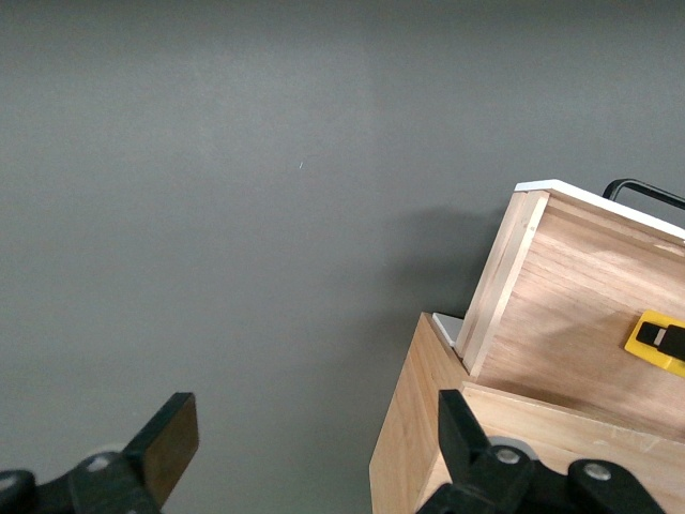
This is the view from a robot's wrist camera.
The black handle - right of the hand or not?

yes

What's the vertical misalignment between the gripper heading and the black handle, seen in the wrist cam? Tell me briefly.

Should be 11.6 cm up.

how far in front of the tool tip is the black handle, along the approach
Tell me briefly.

About 25.1 cm along the axis.

